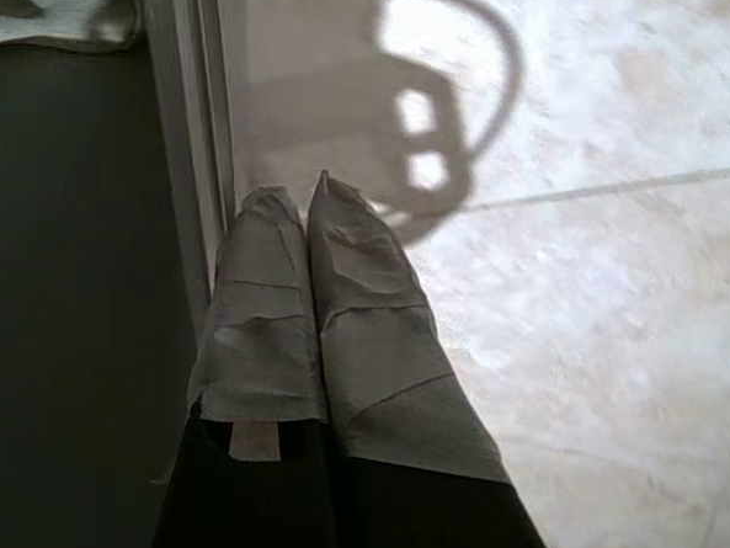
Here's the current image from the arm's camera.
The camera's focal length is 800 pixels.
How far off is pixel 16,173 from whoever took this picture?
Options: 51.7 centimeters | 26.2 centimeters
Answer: 26.2 centimeters
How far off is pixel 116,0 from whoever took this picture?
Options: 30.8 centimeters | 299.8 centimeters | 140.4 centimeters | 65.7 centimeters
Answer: 30.8 centimeters
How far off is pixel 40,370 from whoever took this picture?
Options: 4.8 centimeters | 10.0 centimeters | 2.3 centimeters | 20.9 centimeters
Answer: 20.9 centimeters
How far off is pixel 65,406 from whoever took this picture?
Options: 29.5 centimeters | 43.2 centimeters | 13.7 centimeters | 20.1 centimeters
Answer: 20.1 centimeters
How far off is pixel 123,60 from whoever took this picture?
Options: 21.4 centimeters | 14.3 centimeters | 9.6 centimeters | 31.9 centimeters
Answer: 31.9 centimeters
